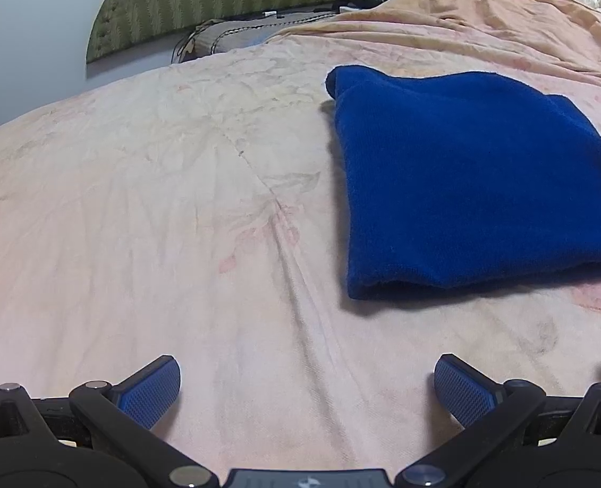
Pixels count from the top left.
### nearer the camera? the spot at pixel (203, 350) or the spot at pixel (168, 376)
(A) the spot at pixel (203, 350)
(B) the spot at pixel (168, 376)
B

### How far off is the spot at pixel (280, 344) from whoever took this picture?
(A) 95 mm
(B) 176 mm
B

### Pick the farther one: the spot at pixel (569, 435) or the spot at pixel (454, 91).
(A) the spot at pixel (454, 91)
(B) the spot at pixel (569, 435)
A

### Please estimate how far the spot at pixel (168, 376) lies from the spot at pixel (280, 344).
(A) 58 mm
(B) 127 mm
A

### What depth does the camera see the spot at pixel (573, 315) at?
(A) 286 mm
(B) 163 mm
B

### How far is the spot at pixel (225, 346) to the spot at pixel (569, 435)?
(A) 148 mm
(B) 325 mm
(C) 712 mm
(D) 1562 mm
A

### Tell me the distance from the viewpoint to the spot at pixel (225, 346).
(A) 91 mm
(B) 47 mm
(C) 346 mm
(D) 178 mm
D

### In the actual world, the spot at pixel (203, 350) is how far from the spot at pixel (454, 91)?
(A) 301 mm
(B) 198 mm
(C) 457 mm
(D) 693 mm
A

